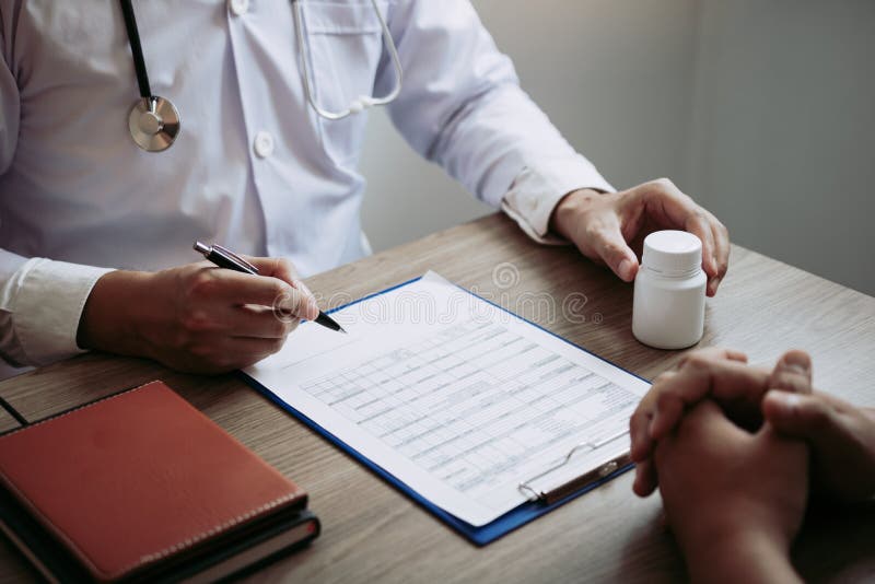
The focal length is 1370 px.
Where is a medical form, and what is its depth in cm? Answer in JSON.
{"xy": [455, 397], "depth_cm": 97.3}
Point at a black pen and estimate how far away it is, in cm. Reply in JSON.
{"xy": [248, 268], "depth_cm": 103.0}
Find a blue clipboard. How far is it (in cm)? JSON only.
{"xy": [420, 500], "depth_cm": 88.3}
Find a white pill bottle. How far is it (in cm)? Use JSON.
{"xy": [669, 291], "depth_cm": 100.5}
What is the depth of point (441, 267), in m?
1.157
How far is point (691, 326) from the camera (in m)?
1.022
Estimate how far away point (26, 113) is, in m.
1.130
